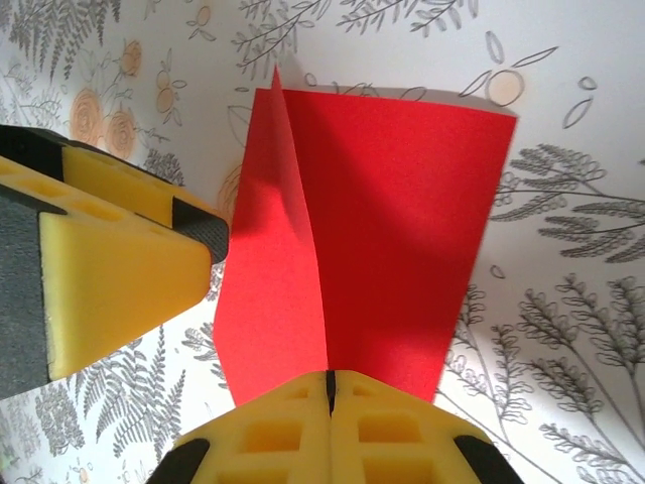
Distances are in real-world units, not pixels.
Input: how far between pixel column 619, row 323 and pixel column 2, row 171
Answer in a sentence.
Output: The direct distance between pixel column 619, row 323 and pixel column 2, row 171 works out to 5.7 inches.
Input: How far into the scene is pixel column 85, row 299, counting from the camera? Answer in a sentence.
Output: The depth at pixel column 85, row 299 is 3.2 inches.
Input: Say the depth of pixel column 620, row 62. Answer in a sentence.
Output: Pixel column 620, row 62 is at a depth of 3.5 inches.
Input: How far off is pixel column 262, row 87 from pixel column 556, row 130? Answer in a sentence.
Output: The estimated distance from pixel column 262, row 87 to pixel column 556, row 130 is 4.1 inches.
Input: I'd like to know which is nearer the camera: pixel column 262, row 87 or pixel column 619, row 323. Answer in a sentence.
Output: In this photo, of pixel column 262, row 87 and pixel column 619, row 323, the one closer to the camera is pixel column 619, row 323.
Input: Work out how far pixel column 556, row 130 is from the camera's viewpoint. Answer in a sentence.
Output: The camera is separated from pixel column 556, row 130 by 3.8 inches.
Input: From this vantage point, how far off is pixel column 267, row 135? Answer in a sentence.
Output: The range from the camera to pixel column 267, row 135 is 5.9 inches.
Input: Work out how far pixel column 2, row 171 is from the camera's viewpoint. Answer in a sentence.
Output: Measured from the camera, pixel column 2, row 171 is 3.4 inches away.
